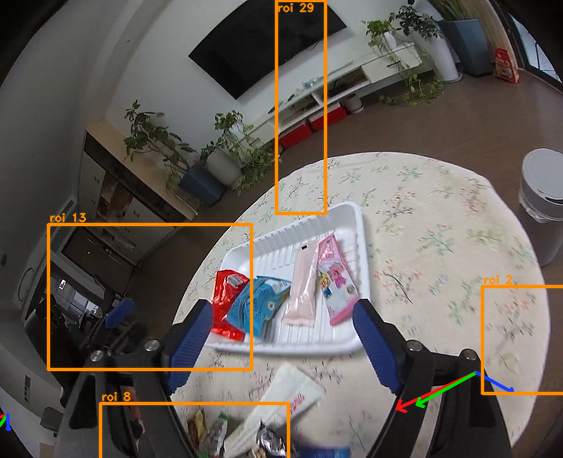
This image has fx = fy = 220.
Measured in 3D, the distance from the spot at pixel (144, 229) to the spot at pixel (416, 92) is 440 centimetres.
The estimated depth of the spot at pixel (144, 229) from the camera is 344 centimetres.
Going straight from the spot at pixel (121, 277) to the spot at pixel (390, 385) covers 571 centimetres.
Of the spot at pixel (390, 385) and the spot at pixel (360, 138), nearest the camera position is the spot at pixel (390, 385).
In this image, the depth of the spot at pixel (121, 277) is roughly 413 centimetres.
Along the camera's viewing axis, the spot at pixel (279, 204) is 46 centimetres out.
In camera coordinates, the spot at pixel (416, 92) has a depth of 110 centimetres.
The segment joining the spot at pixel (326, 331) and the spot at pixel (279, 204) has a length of 30 centimetres.
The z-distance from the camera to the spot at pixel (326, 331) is 22 centimetres.
